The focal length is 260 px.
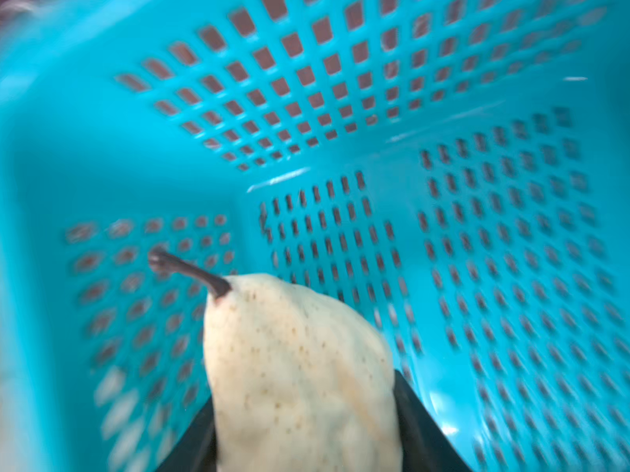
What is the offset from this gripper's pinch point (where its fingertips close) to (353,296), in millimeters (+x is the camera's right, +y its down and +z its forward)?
(24, -15, 67)

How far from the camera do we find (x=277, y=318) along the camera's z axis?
71 millimetres

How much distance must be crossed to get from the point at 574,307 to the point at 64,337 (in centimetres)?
22.0

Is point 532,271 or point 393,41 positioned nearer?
point 393,41

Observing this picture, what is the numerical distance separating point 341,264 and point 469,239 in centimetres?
7.1

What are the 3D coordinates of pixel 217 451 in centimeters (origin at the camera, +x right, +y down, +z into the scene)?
(-2.3, 4.7, 6.3)

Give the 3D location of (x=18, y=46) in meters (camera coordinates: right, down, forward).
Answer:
(-0.085, -0.051, 0.074)

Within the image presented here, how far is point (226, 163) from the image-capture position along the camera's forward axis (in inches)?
5.75

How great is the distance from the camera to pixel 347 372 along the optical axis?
70 mm

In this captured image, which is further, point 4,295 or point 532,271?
point 532,271

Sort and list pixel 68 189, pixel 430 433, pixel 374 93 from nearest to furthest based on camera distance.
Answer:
pixel 430 433
pixel 68 189
pixel 374 93

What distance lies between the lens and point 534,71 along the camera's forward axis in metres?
0.126

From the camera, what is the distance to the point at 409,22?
8.8cm

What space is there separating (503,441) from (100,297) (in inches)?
8.10

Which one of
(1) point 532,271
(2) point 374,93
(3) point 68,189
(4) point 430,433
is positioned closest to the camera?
(4) point 430,433

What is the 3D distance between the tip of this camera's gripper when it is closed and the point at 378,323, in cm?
7.5

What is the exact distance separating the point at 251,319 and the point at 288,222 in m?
0.105

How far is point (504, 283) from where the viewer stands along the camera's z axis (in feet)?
0.471

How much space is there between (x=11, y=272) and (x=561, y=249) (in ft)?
0.740

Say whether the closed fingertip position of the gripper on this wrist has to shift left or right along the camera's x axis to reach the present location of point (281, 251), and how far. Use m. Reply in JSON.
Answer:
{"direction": "left", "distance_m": 0.021}

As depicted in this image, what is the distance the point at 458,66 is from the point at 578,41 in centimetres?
5.0

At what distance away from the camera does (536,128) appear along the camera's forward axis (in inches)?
5.38

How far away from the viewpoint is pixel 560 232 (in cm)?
13.7

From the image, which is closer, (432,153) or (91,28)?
(91,28)

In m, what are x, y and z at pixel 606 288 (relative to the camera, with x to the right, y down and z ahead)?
(0.143, 0.024, 0.133)

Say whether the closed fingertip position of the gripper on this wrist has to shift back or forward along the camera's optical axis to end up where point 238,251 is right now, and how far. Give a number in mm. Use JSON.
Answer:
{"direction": "forward", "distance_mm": 74}

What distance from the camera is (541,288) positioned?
0.140 meters
